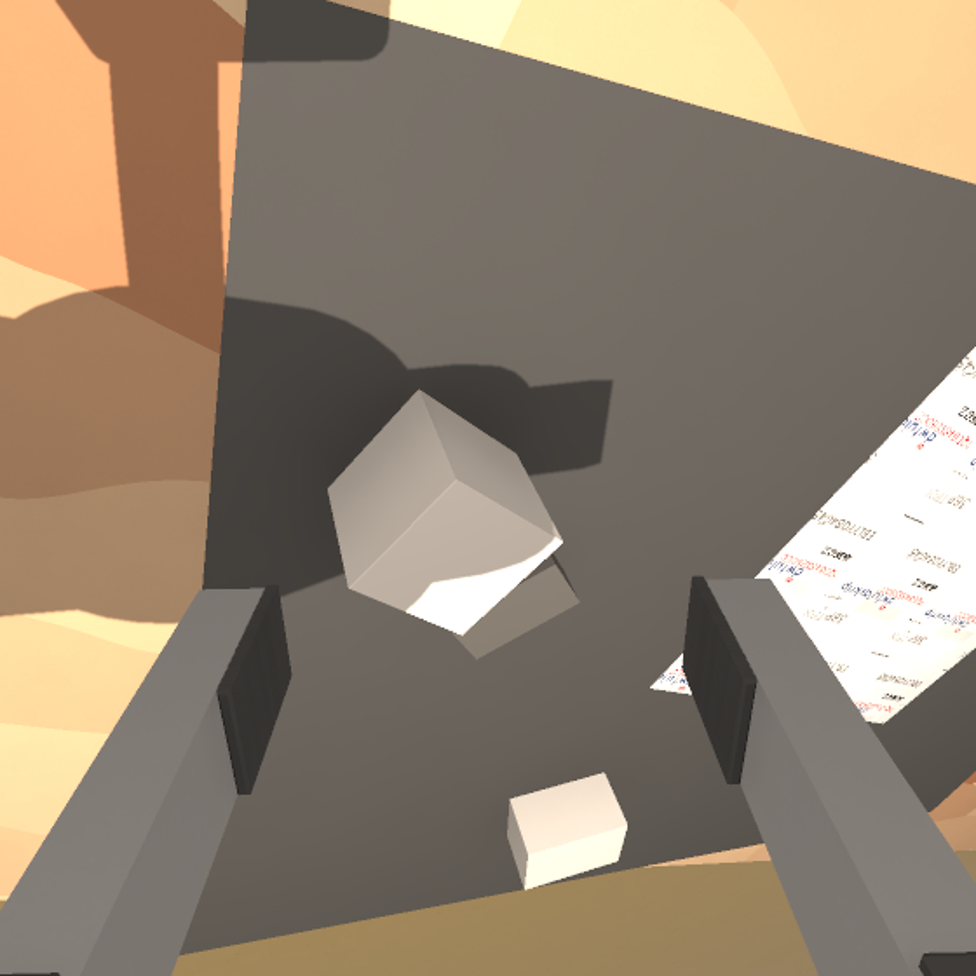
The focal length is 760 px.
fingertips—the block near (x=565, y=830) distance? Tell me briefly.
28.3 centimetres in a straight line.
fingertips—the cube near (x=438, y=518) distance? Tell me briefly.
5.5 centimetres in a straight line.
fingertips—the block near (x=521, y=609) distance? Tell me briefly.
12.7 centimetres in a straight line.
